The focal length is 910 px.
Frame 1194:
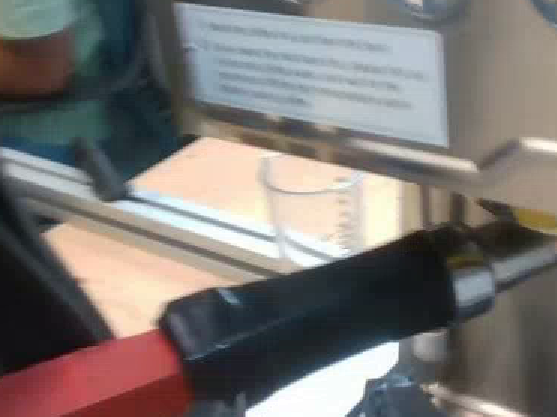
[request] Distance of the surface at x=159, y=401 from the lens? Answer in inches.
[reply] 8.3
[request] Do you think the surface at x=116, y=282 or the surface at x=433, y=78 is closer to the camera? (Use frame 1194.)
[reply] surface at x=433, y=78
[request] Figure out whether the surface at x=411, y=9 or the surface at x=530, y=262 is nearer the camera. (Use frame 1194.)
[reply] surface at x=411, y=9
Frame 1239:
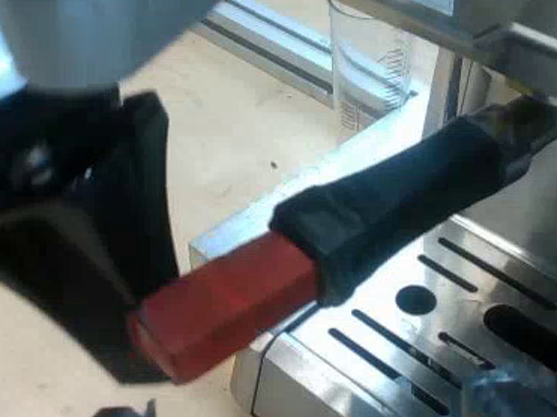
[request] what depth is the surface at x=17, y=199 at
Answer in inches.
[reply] 8.3
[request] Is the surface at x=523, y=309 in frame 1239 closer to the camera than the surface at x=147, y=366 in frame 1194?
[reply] No
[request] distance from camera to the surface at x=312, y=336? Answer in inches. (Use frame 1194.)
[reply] 9.0
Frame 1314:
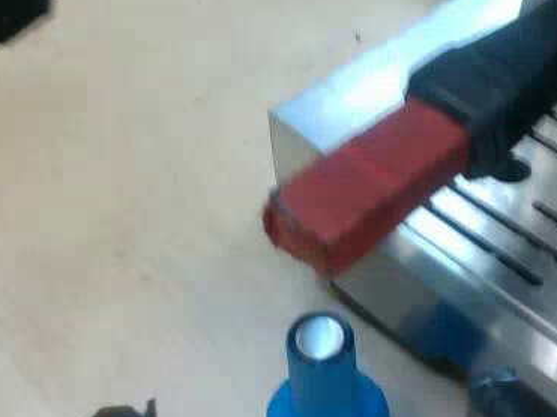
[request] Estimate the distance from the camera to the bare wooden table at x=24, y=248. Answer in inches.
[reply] 18.1
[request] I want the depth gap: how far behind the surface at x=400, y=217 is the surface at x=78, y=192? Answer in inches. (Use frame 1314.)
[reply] 11.0
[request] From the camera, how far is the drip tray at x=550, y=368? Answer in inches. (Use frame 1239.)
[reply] 15.0
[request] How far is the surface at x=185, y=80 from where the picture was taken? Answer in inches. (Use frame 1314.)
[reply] 21.3
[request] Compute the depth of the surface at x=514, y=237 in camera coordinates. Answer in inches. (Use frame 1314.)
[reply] 14.3
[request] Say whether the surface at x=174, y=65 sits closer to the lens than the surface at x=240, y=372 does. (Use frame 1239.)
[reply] No
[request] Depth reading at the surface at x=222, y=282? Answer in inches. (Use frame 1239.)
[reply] 9.2
